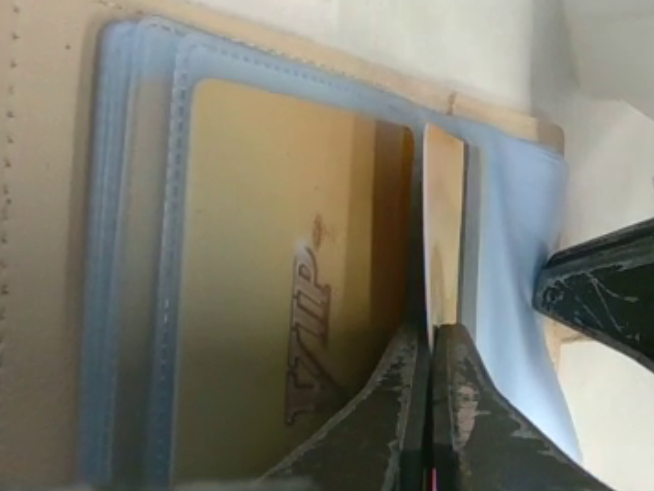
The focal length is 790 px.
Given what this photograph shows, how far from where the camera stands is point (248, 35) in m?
0.129

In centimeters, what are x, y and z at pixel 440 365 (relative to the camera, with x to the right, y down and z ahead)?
(1.7, 1.8, 11.8)

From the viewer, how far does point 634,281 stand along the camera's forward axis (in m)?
0.176

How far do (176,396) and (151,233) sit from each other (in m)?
0.023

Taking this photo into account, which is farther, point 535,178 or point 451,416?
point 535,178

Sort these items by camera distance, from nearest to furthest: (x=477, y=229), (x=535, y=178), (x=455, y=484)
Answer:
1. (x=455, y=484)
2. (x=477, y=229)
3. (x=535, y=178)

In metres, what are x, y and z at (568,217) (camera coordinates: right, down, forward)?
(0.071, -0.008, 0.225)

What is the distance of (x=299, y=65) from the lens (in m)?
0.135

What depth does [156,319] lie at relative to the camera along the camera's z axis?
0.115 m

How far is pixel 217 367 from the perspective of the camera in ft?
0.398

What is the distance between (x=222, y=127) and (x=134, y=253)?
23 mm

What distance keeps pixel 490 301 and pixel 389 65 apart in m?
0.060

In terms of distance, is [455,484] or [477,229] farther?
[477,229]

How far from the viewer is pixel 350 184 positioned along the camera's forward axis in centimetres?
14.1

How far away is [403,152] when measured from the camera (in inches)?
6.05

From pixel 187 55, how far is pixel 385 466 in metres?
0.067

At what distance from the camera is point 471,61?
0.591 feet

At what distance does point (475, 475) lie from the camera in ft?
0.256

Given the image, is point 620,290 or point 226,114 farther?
point 620,290

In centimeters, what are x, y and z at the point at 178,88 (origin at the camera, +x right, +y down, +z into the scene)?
(-2.1, -2.3, 11.8)

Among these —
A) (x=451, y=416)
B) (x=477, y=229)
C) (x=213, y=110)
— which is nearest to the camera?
(x=451, y=416)

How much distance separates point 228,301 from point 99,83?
36mm

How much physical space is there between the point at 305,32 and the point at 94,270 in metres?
0.056
